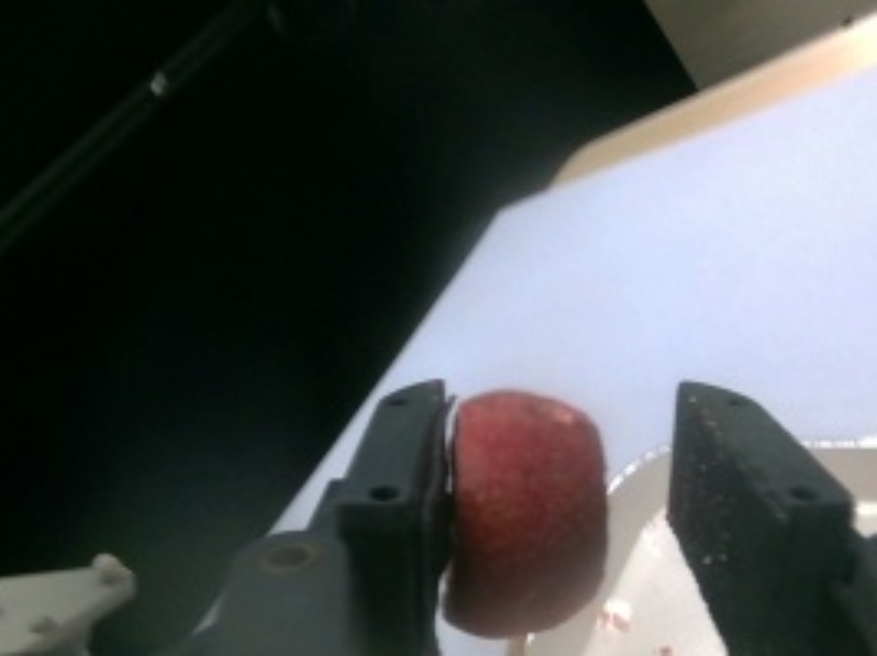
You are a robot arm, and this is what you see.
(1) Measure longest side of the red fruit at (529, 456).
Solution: 31 millimeters
